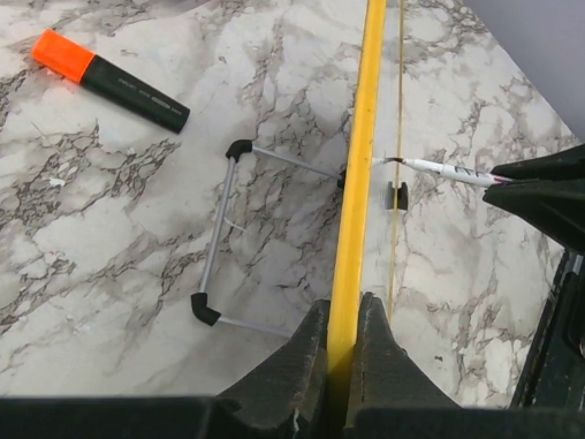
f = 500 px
Input: Compute the depth of the spot at pixel <107, 241> in camera coordinates. A rough figure will do.
Output: Approx. 0.35 m
Input: Compute the depth of the spot at pixel <546, 362> in camera coordinates. A rough figure will do.
Output: Approx. 0.48 m
Input: Compute the depth of the spot at pixel <65, 44> in camera coordinates. A rough figure will do.
Output: Approx. 0.38 m
Input: Compute the depth of the spot at pixel <45, 1> in camera coordinates. A rough figure will do.
Output: Approx. 0.40 m
Input: Compute the depth of the spot at pixel <51, 331> in camera coordinates. A rough figure will do.
Output: Approx. 0.31 m
Input: Compute the depth of the spot at pixel <233, 110> in camera coordinates. A rough figure will do.
Output: Approx. 0.44 m
Input: Find the distance between the spot at pixel <530, 313> and the camera. A rough figure will do.
Output: Approx. 0.51 m
